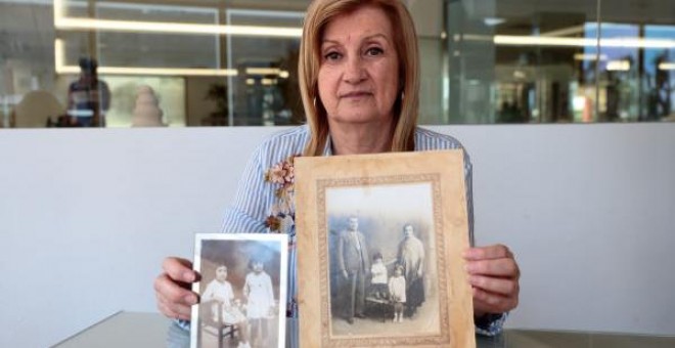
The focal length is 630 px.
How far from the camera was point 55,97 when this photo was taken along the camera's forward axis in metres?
3.11

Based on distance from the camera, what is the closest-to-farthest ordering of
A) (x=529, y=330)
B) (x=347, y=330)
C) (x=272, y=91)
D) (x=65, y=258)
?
(x=347, y=330), (x=529, y=330), (x=65, y=258), (x=272, y=91)

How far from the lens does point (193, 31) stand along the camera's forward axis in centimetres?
338

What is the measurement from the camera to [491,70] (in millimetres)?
3631

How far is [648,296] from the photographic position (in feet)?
9.16

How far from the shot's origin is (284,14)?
3.39 metres

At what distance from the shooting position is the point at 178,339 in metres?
1.11

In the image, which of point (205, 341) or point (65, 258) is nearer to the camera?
point (205, 341)

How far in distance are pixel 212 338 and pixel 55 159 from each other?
2.08 m

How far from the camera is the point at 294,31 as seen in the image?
338 cm

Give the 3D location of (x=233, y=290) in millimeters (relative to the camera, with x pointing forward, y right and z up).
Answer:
(916, -150, -168)

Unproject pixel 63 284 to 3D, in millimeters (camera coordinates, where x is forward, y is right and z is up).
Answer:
(2713, -1171, -471)

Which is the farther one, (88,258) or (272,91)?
(272,91)

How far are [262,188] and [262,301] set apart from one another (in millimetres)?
451

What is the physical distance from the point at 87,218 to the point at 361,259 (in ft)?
6.99

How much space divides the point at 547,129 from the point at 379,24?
71.9 inches

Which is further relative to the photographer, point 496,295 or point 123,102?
point 123,102

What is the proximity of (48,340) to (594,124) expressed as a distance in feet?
8.36

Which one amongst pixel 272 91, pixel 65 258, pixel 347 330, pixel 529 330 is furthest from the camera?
pixel 272 91

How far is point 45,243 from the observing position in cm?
270

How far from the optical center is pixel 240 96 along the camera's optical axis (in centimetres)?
333

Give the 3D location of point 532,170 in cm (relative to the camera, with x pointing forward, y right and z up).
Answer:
(275, 85, 2)

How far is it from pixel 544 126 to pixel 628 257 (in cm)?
68
